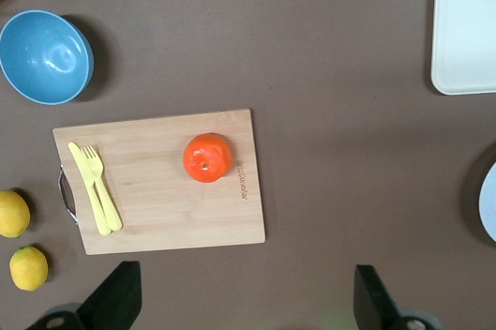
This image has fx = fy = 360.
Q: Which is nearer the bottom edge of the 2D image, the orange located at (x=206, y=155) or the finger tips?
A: The finger tips are closer to the bottom edge than the orange located at (x=206, y=155).
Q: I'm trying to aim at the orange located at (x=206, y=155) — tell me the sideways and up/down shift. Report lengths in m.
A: Before approaching the orange located at (x=206, y=155), the arm must first move 0.086m to the left and 0.017m up.
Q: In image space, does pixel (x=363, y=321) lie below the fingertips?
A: Yes.
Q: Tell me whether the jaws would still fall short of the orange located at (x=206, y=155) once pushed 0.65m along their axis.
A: No.
